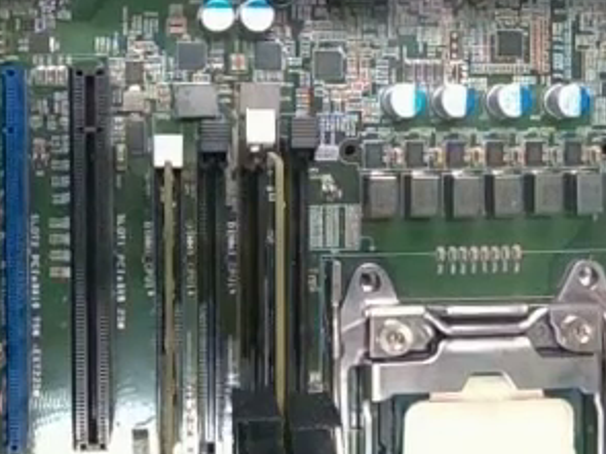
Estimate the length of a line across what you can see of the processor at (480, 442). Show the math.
Real size ~ 4.3 cm
Edges: (403, 449), (575, 435)
Size in pixels = sqrt((575 - 403)**2 + (449 - 435)**2) = 173 px
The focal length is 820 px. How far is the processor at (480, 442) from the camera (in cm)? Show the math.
Distance from the camera = focal length * real size / size in pixels = 820 * 4.3 / 173 = 20.4 cm
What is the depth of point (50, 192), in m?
0.197
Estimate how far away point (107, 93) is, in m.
0.194
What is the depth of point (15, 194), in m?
0.190
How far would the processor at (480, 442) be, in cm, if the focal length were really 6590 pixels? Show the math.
Distance from the camera = focal length * real size / size in pixels = 6590 * 4.3 / 173 = 163.8 cm
